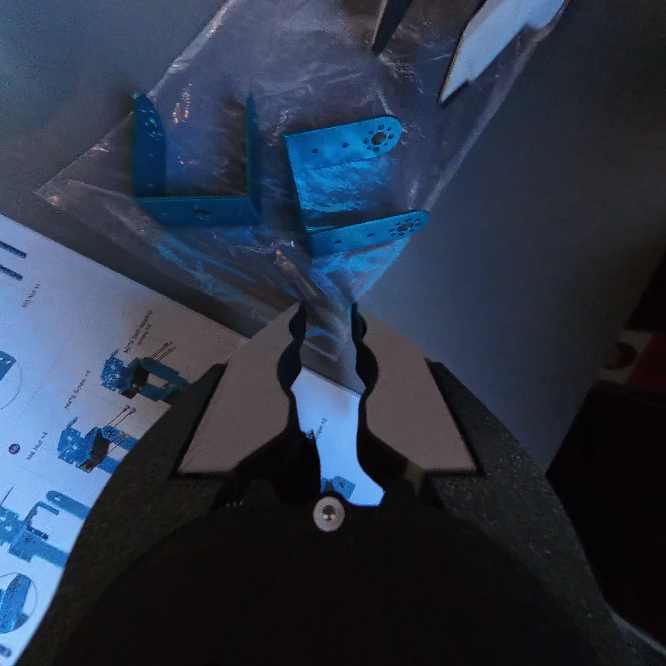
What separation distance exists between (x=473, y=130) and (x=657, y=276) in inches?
5.50

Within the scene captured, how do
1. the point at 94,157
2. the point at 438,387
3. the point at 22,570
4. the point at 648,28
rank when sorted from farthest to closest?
1. the point at 648,28
2. the point at 94,157
3. the point at 22,570
4. the point at 438,387

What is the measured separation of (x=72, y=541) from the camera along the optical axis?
0.448ft

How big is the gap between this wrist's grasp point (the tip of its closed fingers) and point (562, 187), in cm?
15.8

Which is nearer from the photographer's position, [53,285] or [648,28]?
[53,285]

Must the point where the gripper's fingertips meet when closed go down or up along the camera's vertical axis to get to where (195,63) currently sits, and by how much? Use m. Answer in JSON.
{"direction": "up", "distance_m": 0.144}

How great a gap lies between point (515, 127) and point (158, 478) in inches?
9.58

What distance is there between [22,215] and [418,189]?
22.2 centimetres

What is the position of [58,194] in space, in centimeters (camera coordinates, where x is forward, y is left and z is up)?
(15.5, 15.2, 7.7)

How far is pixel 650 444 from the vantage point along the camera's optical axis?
147 mm

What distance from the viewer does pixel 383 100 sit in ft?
0.55

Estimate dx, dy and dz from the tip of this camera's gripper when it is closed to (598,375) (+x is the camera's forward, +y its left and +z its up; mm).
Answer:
(7, -152, -39)

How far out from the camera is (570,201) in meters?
0.17

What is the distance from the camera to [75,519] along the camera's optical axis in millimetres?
138

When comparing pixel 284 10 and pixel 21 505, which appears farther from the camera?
pixel 284 10

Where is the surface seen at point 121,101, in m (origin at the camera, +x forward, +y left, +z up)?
(0.161, 0.122, 0.133)

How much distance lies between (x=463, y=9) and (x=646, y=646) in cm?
37.8

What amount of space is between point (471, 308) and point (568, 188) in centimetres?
9.7

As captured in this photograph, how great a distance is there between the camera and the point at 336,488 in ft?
0.48

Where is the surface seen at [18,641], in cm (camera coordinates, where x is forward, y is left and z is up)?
(13.0, 14.6, -14.3)

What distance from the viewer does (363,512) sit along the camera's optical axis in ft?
0.17

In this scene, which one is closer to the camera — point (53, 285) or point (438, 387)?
point (438, 387)

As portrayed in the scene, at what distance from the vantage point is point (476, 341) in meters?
0.16

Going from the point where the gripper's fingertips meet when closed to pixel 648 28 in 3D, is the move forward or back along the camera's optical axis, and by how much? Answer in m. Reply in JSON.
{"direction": "forward", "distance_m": 0.029}

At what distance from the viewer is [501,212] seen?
0.544ft

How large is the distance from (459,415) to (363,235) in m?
0.10

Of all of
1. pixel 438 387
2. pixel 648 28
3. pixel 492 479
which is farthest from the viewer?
pixel 648 28
